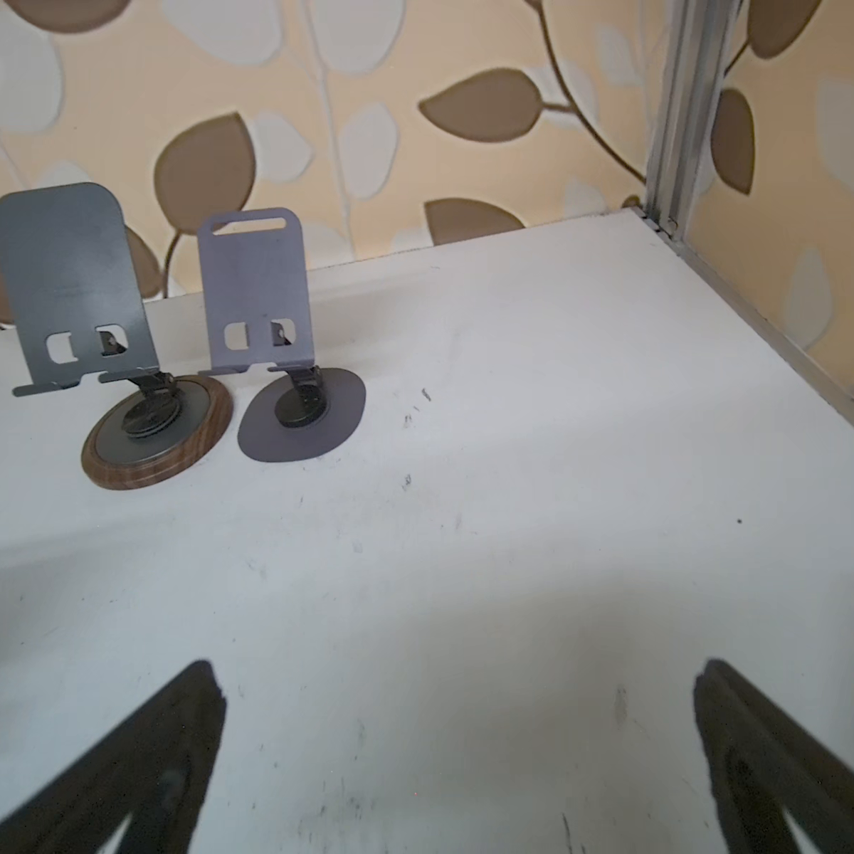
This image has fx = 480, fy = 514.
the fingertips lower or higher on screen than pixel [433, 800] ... Higher.
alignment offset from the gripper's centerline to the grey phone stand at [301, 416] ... Left: 9.6cm, down: 4.6cm.
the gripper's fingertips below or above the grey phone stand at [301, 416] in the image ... Below.
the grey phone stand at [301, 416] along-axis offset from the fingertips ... 20.9cm.
